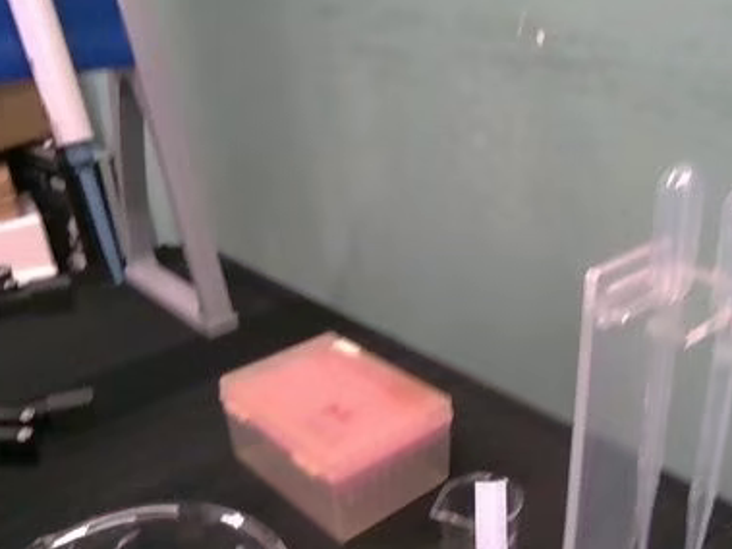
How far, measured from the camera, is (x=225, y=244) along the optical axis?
56.44 inches

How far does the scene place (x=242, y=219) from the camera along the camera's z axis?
1347 millimetres

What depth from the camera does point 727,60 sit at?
1.955ft

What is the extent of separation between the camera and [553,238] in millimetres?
798

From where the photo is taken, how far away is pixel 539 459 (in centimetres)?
44.8

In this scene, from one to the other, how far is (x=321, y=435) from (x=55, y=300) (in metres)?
0.150

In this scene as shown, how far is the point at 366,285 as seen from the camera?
110.8 centimetres

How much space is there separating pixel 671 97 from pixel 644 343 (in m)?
0.467

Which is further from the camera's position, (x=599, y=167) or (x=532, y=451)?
(x=599, y=167)

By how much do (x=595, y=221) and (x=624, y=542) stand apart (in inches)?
19.54

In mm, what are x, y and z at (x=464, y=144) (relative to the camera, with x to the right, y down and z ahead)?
(112, -146, 862)

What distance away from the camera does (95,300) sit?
0.703 metres

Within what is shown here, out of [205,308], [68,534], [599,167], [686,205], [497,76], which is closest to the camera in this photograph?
[686,205]

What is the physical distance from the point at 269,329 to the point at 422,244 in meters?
0.386

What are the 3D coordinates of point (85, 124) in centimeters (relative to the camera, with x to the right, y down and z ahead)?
(-18.7, -10.0, 54.1)

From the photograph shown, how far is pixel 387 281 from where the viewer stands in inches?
41.99

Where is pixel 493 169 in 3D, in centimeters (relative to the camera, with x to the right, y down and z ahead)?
(14.1, -11.5, 84.0)

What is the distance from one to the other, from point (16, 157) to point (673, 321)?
1.795 m

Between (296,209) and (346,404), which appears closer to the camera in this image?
(346,404)

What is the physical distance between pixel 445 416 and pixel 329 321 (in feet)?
0.779

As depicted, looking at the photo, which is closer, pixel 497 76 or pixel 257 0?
pixel 497 76

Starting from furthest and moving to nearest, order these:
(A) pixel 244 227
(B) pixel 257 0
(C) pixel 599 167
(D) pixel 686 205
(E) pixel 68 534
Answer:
(A) pixel 244 227 > (B) pixel 257 0 > (C) pixel 599 167 > (E) pixel 68 534 > (D) pixel 686 205

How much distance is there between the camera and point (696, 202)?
21.7 cm
